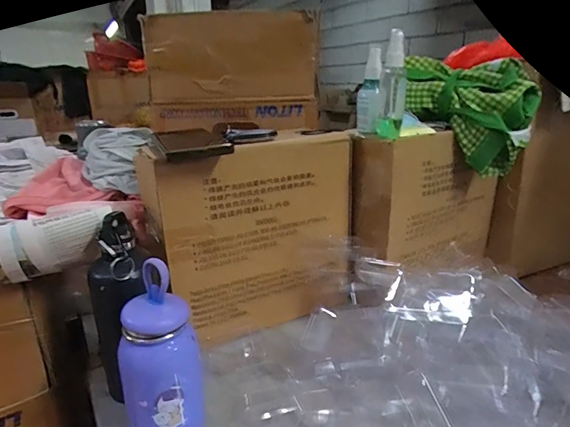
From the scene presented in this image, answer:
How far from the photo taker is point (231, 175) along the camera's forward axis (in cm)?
50.8

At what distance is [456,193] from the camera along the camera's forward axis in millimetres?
652

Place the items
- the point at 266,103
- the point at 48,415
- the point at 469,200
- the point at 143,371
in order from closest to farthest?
1. the point at 143,371
2. the point at 48,415
3. the point at 469,200
4. the point at 266,103

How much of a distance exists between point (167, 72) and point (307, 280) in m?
0.470

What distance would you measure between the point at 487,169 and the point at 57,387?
670 mm

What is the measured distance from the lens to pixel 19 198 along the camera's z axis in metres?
0.588

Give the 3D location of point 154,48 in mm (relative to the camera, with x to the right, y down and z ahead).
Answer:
(-232, -293, 710)

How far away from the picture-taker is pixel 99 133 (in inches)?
24.41

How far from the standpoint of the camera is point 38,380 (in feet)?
1.647

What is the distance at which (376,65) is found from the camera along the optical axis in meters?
0.569

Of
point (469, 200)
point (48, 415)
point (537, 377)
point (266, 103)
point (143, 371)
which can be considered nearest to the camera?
point (143, 371)

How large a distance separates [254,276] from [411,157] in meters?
0.279

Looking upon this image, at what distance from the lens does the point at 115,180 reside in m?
0.615

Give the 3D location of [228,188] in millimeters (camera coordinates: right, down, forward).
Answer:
(-73, -32, 516)

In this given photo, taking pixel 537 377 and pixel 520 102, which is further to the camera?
pixel 520 102

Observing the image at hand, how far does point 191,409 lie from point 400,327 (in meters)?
0.245

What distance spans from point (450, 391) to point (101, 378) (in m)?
0.425

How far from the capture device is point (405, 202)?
1.902 feet

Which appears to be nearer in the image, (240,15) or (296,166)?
(296,166)

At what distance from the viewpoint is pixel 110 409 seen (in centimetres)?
46.6

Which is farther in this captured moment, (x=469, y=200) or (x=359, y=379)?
(x=469, y=200)

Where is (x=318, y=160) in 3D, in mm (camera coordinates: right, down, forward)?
(47, -74, 556)

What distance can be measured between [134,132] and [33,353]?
0.342m
